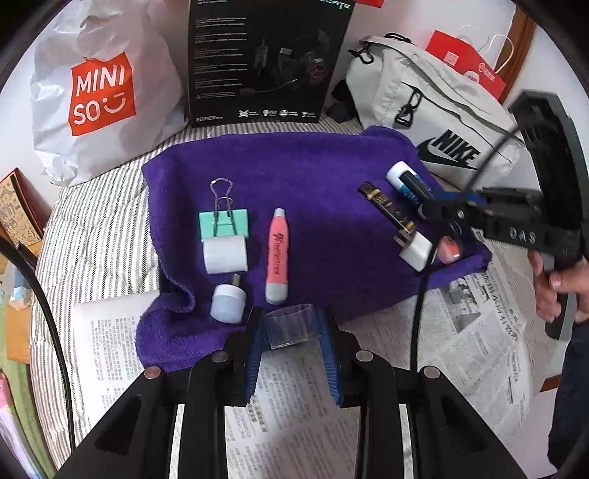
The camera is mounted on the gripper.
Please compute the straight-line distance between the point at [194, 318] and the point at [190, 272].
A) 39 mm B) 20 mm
A
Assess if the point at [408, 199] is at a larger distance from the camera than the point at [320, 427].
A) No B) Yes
B
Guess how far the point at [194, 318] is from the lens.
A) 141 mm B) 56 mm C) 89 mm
A
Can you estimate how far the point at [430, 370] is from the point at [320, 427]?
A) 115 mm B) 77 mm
A
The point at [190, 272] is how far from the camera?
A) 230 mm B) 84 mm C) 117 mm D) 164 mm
D
